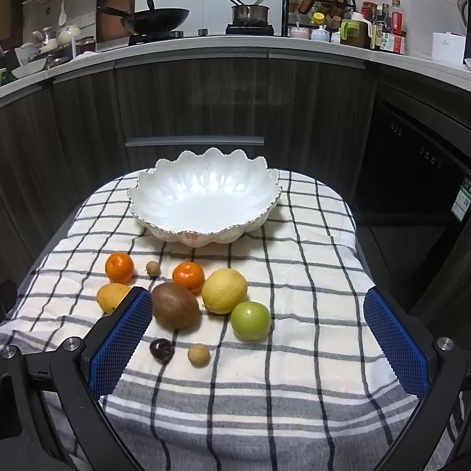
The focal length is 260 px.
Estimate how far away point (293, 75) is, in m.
0.830
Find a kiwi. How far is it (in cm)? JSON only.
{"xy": [175, 305], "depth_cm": 28.2}
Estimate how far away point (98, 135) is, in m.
0.954
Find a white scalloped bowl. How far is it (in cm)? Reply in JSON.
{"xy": [207, 236], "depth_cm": 37.3}
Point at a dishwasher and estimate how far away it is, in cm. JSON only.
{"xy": [423, 192], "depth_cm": 57.5}
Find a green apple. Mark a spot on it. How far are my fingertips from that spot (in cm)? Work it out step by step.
Where the fingertips would meet: pixel (259, 284), depth ≈ 12.9 cm
Green apple: pixel (250, 320), depth ≈ 27.7 cm
Ahead = object depth - fingertip depth = 27.7 - 12.9 = 14.8 cm
Right of the fingertips ≈ -0.9 cm
Down from the fingertips ≈ 8.5 cm
Distance = √(ahead² + right² + down²) = √(14.8² + (-0.9)² + 8.5²) = 17.1 cm
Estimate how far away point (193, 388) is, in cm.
23.7
